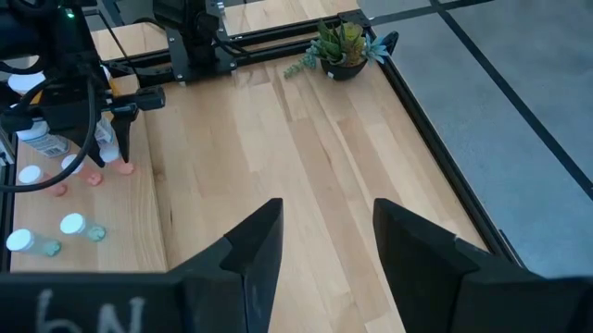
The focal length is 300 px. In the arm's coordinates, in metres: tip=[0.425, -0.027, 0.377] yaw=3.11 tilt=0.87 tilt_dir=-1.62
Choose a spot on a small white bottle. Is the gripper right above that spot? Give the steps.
Small white bottle: pixel (25, 241)
Spot straight below the gripper: (296, 302)
Gap right in the image ≈ -0.333 m
Gap up in the image ≈ 0.053 m
Image right, in the arm's axes = (cos(yaw), sin(yaw)) = (cos(3.11), sin(3.11)) = (-1.000, 0.032)
Image up, in the arm's axes = (-sin(yaw), cos(yaw)) = (-0.032, -1.000)
Move = gap right × image right + gap up × image up = -0.333 × (-1.000, 0.032) + 0.053 × (-0.032, -1.000) = (0.331, -0.064) m
New position = tip + move = (0.425, -0.027) + (0.331, -0.064) = (0.756, -0.091) m
Distance to move = √(0.331² + (-0.064)²) = 0.337 m
Lined up (within 0.02 m)? 0.337 ≥ 0.02, so no
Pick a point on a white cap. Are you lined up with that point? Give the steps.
White cap: pixel (72, 223)
Spot straight below the gripper: (296, 302)
Gap right in the image ≈ -0.285 m
Gap up in the image ≈ 0.077 m
Image right, in the arm's axes = (cos(yaw), sin(yaw)) = (cos(3.11), sin(3.11)) = (-1.000, 0.032)
Image up, in the arm's axes = (-sin(yaw), cos(yaw)) = (-0.032, -1.000)
Move = gap right × image right + gap up × image up = -0.285 × (-1.000, 0.032) + 0.077 × (-0.032, -1.000) = (0.283, -0.086) m
New position = tip + move = (0.425, -0.027) + (0.283, -0.086) = (0.708, -0.113) m
Distance to move = √(0.283² + (-0.086)²) = 0.296 m
Lined up (within 0.02 m)? 0.296 ≥ 0.02, so no
